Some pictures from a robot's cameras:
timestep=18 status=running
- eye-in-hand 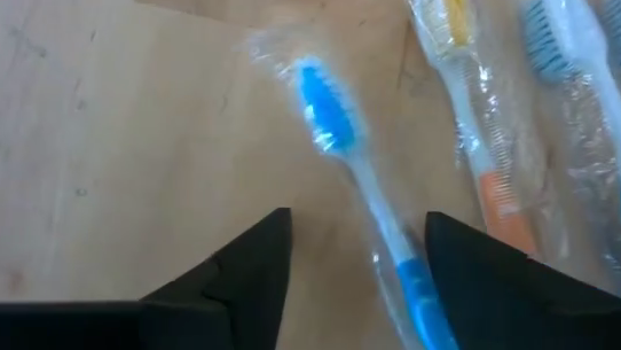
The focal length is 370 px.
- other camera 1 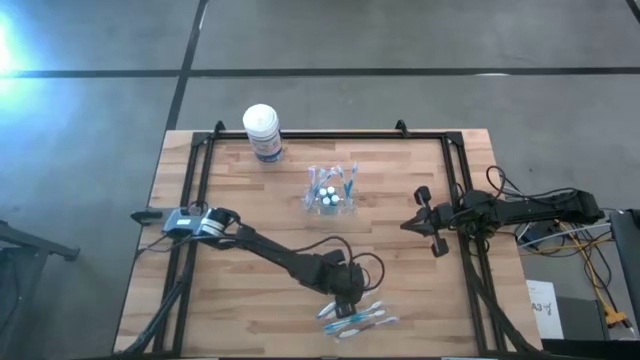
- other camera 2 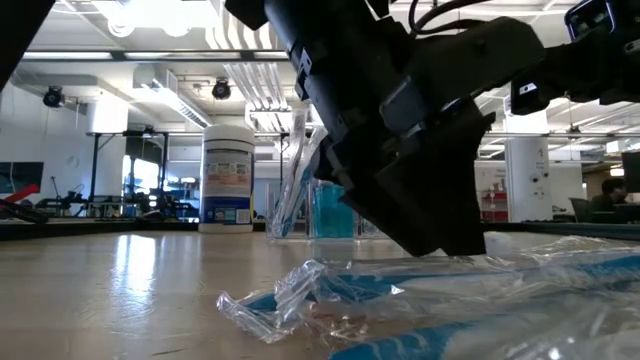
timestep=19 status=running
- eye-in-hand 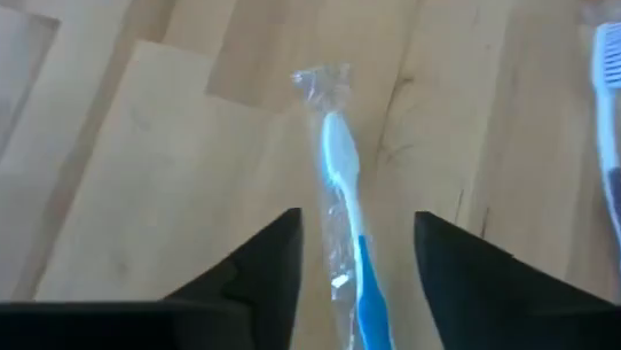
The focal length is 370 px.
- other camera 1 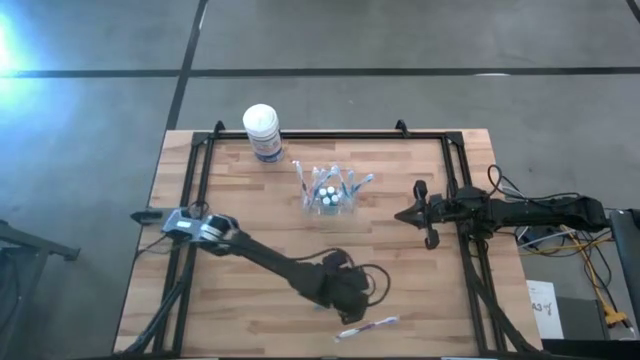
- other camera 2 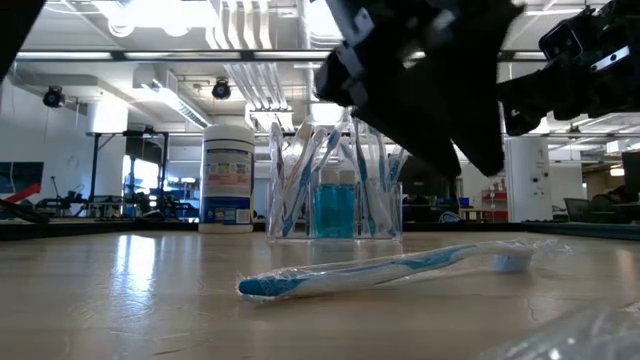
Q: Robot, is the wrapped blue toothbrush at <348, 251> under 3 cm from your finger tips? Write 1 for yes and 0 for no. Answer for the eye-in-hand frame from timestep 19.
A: 0
